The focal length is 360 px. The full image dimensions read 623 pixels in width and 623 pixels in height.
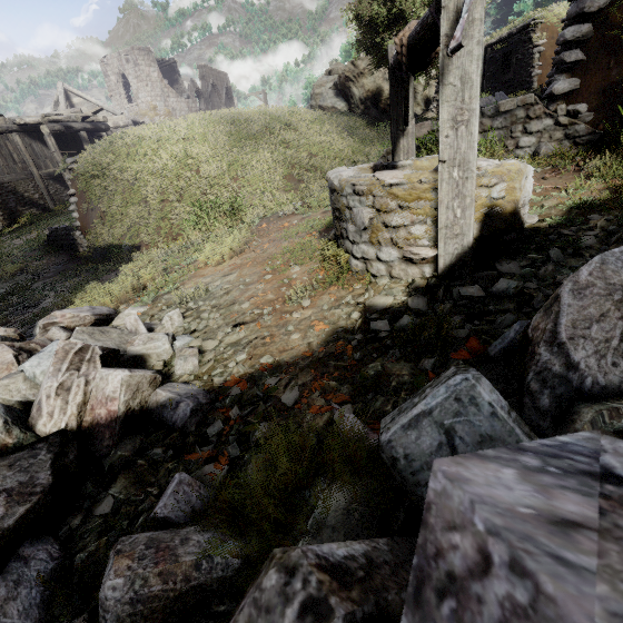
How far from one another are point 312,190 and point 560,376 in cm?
744

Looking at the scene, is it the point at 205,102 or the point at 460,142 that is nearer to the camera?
the point at 460,142

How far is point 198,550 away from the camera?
1499mm

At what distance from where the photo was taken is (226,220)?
333 inches

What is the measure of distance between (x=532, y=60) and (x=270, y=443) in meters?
19.3

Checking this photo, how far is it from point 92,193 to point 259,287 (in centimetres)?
1053

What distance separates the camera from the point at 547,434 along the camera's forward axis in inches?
51.2

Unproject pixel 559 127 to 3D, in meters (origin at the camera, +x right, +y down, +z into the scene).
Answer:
(3.39, -2.52, 4.64)

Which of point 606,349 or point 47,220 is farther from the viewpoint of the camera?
point 47,220

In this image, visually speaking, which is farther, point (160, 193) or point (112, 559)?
point (160, 193)

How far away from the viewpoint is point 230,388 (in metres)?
2.66

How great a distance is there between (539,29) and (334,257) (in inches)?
690

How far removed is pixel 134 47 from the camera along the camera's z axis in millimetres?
32511

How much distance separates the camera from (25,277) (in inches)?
462

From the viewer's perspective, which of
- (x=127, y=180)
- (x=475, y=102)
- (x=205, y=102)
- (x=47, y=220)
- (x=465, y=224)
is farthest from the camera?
(x=205, y=102)

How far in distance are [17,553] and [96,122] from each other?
2820 cm

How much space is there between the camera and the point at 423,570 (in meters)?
0.52

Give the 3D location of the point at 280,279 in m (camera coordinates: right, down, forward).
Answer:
(-0.35, -0.38, 4.15)

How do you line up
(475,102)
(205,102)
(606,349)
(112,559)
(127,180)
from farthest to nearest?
(205,102) > (127,180) > (475,102) > (112,559) > (606,349)

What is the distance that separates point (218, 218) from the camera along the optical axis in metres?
7.98

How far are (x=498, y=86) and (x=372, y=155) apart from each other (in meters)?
11.8

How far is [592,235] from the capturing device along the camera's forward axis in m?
2.79

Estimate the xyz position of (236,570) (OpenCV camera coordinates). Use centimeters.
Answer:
(-29, 103, 146)
